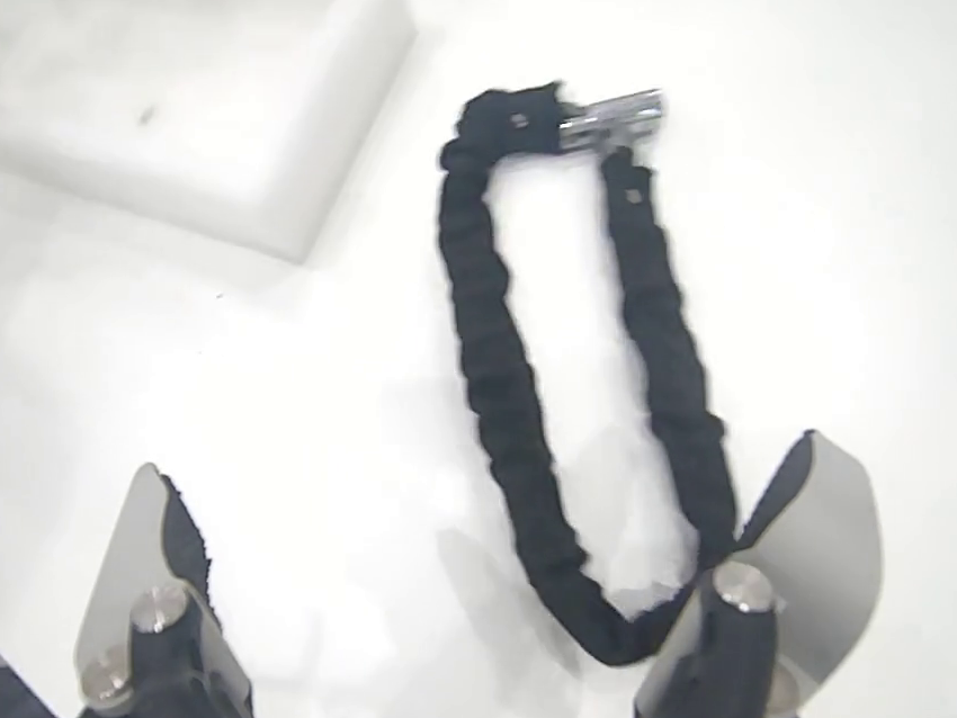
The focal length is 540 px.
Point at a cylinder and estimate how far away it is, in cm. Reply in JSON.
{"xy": [617, 115], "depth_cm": 25.2}
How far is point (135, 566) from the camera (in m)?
0.091
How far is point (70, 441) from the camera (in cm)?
27.8
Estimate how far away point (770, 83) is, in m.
0.261
